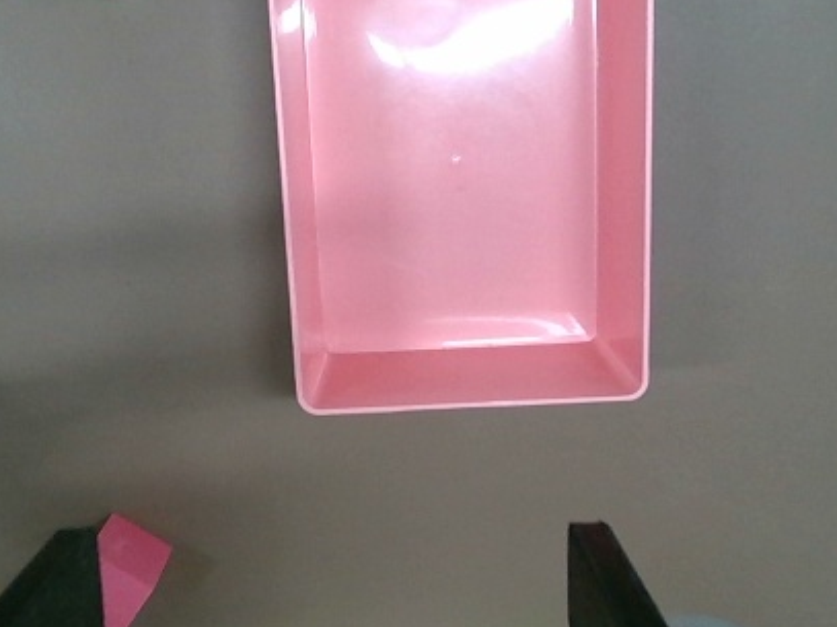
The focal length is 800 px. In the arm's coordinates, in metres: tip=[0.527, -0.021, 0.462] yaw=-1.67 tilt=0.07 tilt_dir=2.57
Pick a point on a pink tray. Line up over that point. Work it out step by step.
Pink tray: pixel (630, 142)
Where the gripper would land: (387, 213)
Offset right in the picture ≈ 0.168 m
Offset up in the picture ≈ 0.058 m
Picture right, in the arm's axes = (cos(yaw), sin(yaw)) = (cos(-1.67), sin(-1.67)) = (-0.099, -0.995)
Picture up, in the arm's axes = (-sin(yaw), cos(yaw)) = (0.995, -0.099)
Move = offset right · picture right + offset up · picture up = 0.168 · (-0.099, -0.995) + 0.058 · (0.995, -0.099) = (0.041, -0.173) m
New position = tip + move = (0.527, -0.021) + (0.041, -0.173) = (0.568, -0.194) m
Length of the move = √(0.041² + (-0.173)²) = 0.178 m
Lined up before moving (within 0.02 m)? 0.178 ≥ 0.02, so no
